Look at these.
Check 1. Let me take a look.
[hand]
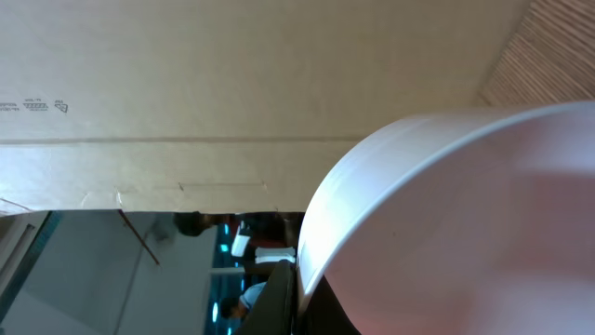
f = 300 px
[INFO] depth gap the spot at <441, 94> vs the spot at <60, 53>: 5.0 centimetres.
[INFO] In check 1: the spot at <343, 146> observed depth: 37.0 centimetres.
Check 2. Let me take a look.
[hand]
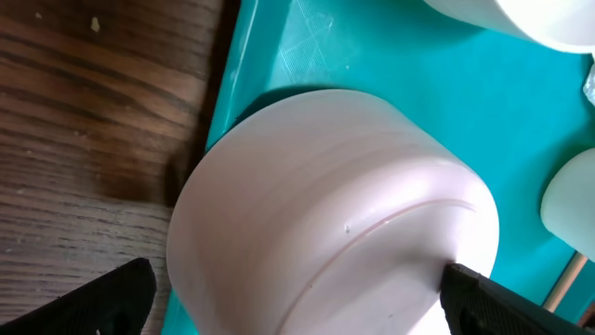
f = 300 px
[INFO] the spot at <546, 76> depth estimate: 14.6 centimetres.
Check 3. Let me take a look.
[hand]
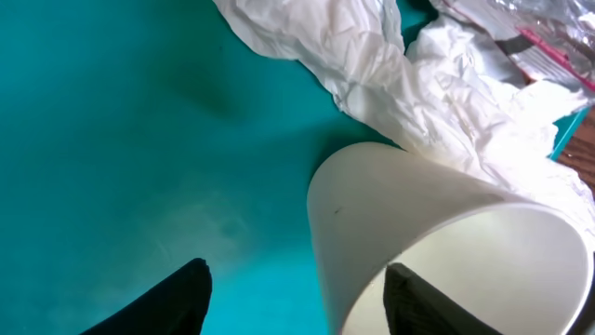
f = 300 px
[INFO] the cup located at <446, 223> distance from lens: 6.9 centimetres.
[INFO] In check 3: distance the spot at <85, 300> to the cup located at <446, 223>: 17.7 centimetres.
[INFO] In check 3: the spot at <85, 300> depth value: 15.5 centimetres.
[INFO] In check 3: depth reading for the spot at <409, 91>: 10.9 centimetres.
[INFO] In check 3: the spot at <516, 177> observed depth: 11.9 centimetres.
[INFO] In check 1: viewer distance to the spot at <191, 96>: 31.2 centimetres.
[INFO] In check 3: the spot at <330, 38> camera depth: 10.8 centimetres.
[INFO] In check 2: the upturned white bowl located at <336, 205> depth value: 6.8 centimetres.
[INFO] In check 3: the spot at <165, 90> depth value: 12.6 centimetres.
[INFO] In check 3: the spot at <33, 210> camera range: 13.5 centimetres.
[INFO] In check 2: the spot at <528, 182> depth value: 17.2 centimetres.
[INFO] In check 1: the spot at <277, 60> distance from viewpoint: 29.0 centimetres.
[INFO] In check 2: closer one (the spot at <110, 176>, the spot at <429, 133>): The spot at <110, 176>.
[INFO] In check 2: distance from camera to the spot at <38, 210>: 10.1 centimetres.
